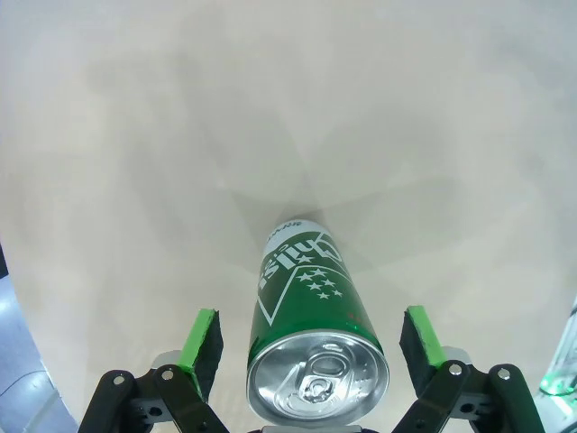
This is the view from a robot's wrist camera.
> Say the depth of the green can seen at (299,271). (in cm)
13.7
> What's the distance between the green can seen at (299,271) and pixel (285,224) (cm)?
7.9
> How far off is pixel (139,136) from whoever took this picture (cm)?
21.2
